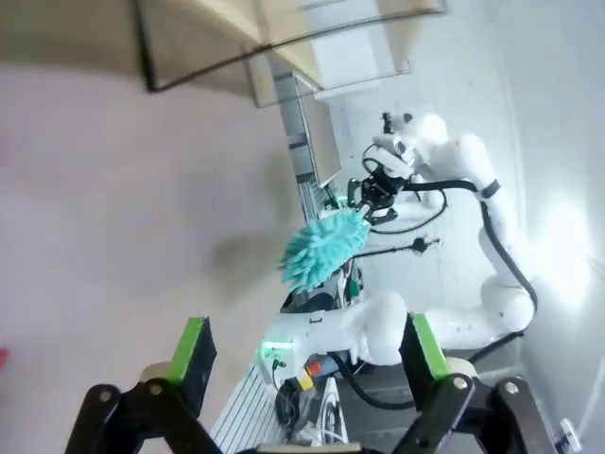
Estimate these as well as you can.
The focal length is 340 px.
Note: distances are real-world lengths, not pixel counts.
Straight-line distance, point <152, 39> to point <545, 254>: 357.6 centimeters.
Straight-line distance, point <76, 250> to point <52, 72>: 16.5 centimeters.
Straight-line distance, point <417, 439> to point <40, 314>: 25.6 centimeters.
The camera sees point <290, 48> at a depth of 44.0 centimeters.
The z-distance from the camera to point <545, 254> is 278.6 centimeters.
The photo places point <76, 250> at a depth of 24.5 centimeters.
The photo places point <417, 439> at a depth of 7.2 centimeters.
